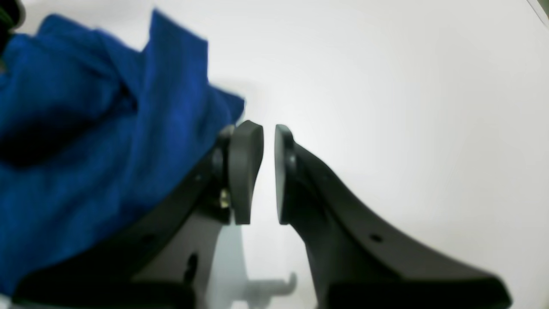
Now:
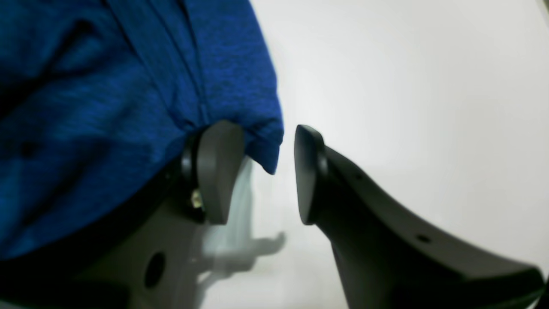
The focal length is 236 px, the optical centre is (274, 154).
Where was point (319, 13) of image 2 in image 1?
[290, 52]
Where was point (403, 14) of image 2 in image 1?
[361, 44]
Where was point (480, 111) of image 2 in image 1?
[455, 113]
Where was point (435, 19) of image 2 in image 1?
[391, 44]
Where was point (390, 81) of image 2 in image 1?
[357, 95]
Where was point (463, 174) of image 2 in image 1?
[451, 170]
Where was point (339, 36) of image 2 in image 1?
[308, 66]
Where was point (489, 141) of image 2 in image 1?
[473, 139]
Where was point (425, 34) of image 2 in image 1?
[383, 57]
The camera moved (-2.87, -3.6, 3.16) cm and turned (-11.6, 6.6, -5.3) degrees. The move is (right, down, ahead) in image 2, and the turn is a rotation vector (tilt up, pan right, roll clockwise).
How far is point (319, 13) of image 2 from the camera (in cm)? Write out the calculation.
Match in image 1: (290, 52)
Lens distortion: small
With the camera's turn undone = (290, 52) rotated by (11.6, -6.6, 5.3) degrees = (276, -10)
Shift in x = 276 - 319 = -43 px
Pixels from centre = 276 - 274 = 2 px
Depth = (focal length * move right - pixels from centre * move ahead) / shift = (236 * (-2.87) - 2 * 3.16) / (-43) = (-677.32 - 6.32) / (-43) = -683.64 / (-43) = 15.9 cm
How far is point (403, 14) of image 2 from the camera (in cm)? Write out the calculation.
Match in image 1: (361, 44)
Lens distortion: small
With the camera's turn undone = (361, 44) rotated by (11.6, -6.6, 5.3) degrees = (352, -6)
Shift in x = 352 - 403 = -51 px
Pixels from centre = 352 - 274 = 78 px
Depth = (focal length * move right - pixels from centre * move ahead) / shift = (236 * (-2.87) - 78 * 3.16) / (-51) = (-677.32 - 246.48) / (-51) = -923.8 / (-51) = 18.1 cm
